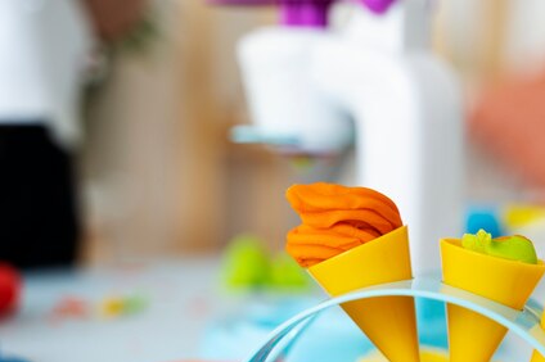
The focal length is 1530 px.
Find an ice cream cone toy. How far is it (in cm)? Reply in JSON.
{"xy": [359, 262], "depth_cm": 67.1}
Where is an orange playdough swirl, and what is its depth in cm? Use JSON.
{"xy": [337, 220], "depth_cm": 67.2}
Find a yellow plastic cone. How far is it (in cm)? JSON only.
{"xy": [472, 324], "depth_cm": 68.1}
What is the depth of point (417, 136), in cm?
94.1
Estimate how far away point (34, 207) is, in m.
1.455
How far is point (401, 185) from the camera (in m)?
0.943
